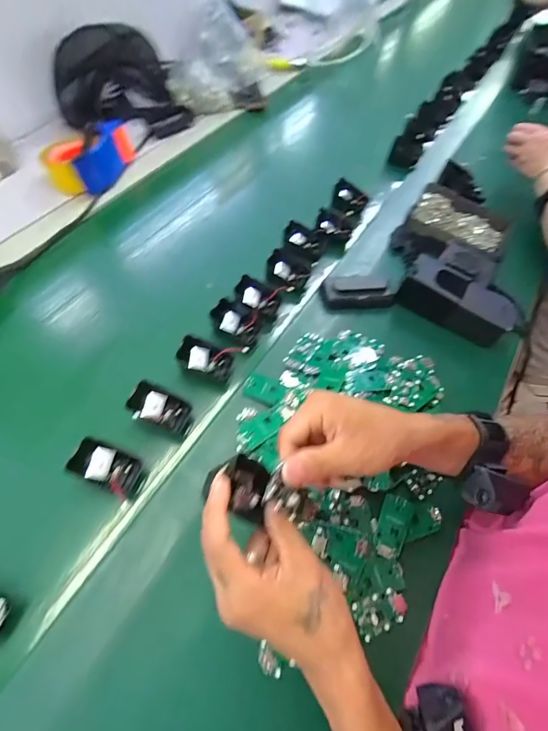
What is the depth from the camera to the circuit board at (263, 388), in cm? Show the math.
Opposite edges: (245, 382), (283, 398)
Physical span across the view ≈ 5.1 cm
Span in the image = √((283 - 245)² + (398 - 382)²) = 41 px
Focal length ≈ 380 px
Distance from the camera = focal length · physical span / span in the image = 380 · 5.1 / 41 = 47.3 cm
